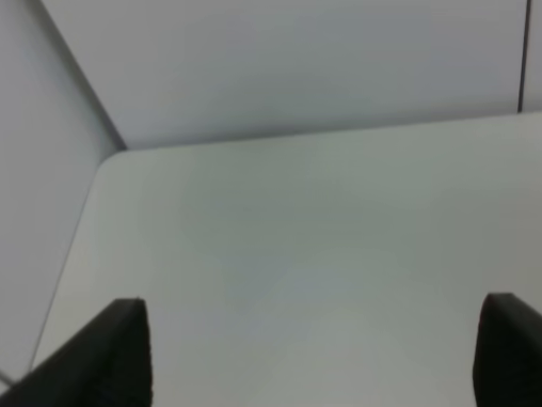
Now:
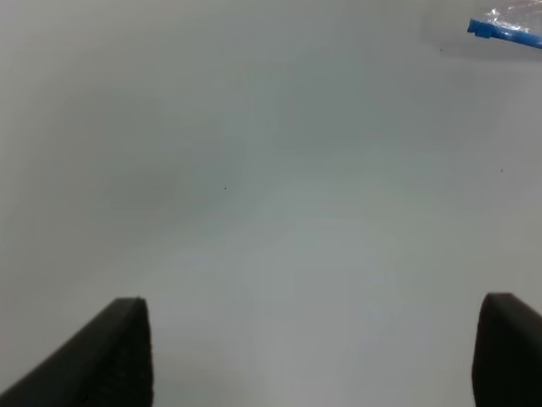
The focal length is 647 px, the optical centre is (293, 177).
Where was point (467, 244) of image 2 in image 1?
out of view
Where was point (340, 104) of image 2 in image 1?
out of view
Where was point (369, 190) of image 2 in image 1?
out of view
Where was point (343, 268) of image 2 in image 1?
out of view
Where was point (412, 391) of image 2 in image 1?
out of view
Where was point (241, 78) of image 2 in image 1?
out of view
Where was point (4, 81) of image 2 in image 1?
out of view
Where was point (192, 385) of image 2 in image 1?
out of view
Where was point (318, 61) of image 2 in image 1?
out of view
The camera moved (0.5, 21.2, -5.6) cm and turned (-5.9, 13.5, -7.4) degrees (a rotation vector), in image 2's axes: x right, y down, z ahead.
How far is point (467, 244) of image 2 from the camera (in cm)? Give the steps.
In image 1: out of view, so can't triangulate
Estimated depth ≈ 38.2 cm
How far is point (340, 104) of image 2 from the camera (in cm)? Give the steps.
In image 1: out of view, so can't triangulate
Estimated depth ≈ 44.3 cm
